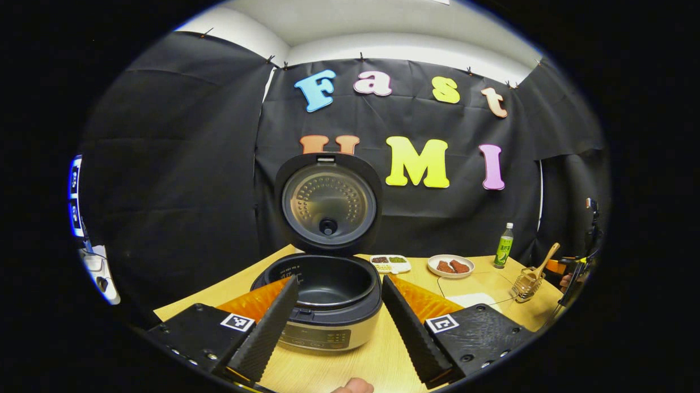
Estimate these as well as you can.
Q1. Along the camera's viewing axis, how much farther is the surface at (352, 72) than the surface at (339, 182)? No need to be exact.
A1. 546 millimeters

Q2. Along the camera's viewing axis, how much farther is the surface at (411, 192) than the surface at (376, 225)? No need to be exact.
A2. 535 millimeters

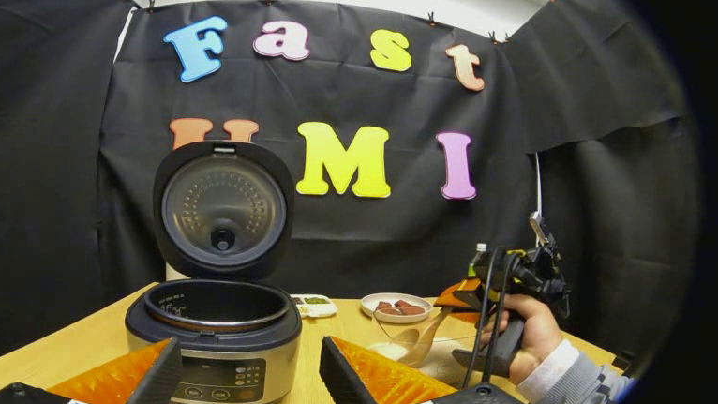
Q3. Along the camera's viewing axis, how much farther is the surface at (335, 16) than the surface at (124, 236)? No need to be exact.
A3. 289 millimeters

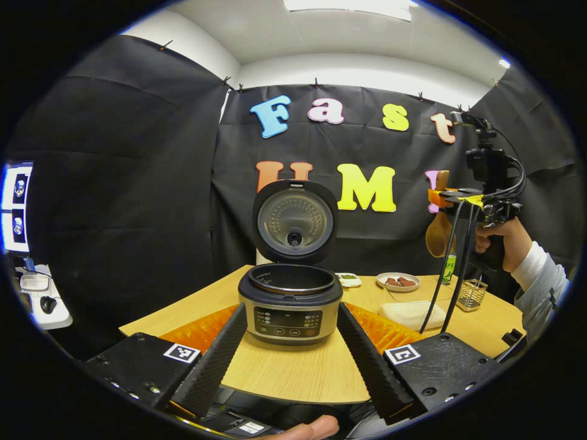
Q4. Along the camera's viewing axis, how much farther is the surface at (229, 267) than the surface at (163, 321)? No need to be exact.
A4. 770 millimeters

